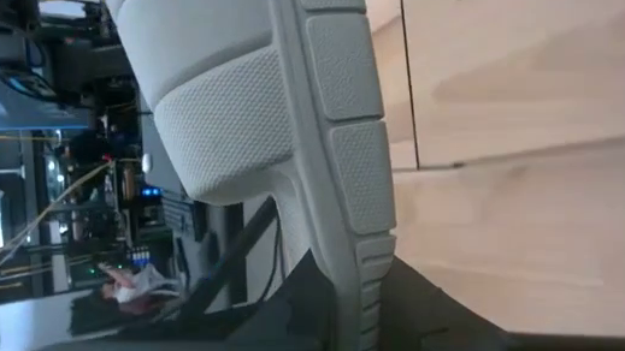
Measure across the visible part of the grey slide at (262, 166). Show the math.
Real size ≈ 4.6 cm
Edge pixels: (190, 195), (380, 120)
Size in the image = √((380 − 190)² + (195 − 120)²) = 204 px
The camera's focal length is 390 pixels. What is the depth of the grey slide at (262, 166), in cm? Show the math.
Depth = focal length × real size ÷ size in the image = 390 × 4.6 ÷ 204 = 8.8 cm
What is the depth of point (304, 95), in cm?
8.3
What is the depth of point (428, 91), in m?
0.35
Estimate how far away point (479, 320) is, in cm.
6.5
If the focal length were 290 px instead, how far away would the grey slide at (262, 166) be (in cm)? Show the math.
Depth = focal length × real size ÷ size in the image = 290 × 4.6 ÷ 204 = 6.5 cm
